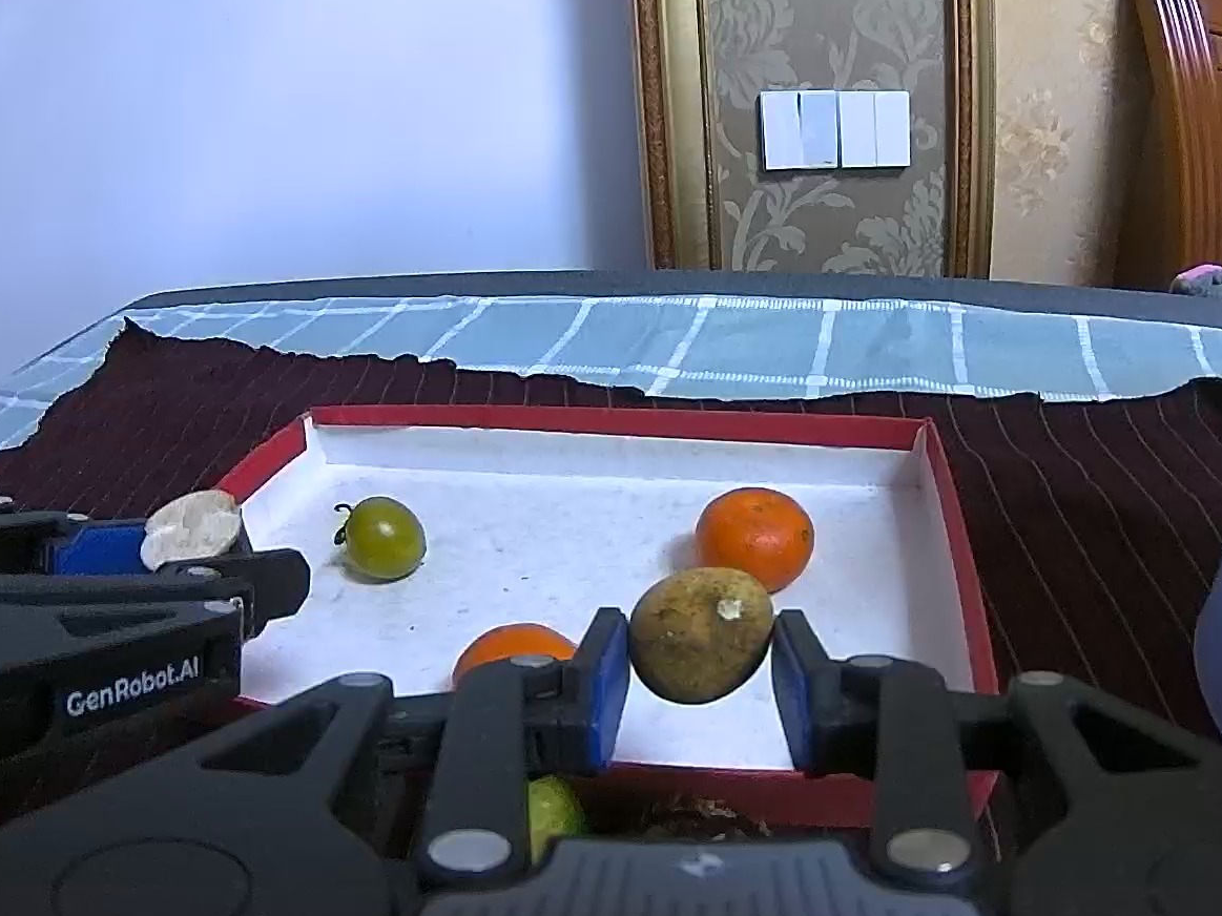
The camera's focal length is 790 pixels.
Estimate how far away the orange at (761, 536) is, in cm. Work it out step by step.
Actual span ≈ 4.2 cm
Opposite edges: (703, 513), (810, 556)
Span in the image = √((810 − 703)² + (556 − 513)²) = 115 px
Depth = focal length × actual span ÷ span in the image = 790 × 4.2 ÷ 115 = 28.9 cm
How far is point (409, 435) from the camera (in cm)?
37.8
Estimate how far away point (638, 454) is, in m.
0.36
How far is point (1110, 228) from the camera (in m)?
0.96
